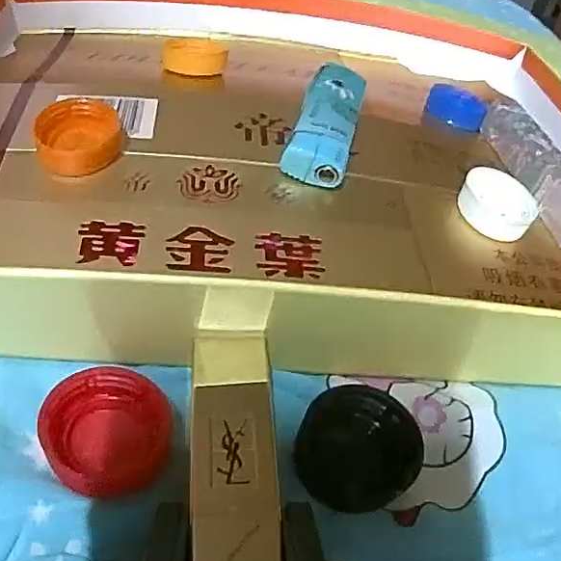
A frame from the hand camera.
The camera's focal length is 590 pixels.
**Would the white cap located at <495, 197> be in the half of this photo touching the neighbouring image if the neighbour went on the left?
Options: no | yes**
no

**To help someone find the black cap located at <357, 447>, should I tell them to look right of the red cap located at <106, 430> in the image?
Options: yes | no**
yes

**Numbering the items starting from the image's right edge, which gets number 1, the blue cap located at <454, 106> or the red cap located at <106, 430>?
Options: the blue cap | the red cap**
the blue cap

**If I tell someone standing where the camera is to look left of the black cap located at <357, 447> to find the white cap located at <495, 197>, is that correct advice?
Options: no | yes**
no

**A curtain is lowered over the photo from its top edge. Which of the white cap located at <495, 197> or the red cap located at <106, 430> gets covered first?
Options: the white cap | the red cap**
the white cap

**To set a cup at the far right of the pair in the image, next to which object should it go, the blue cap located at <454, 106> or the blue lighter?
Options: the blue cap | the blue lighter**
the blue cap

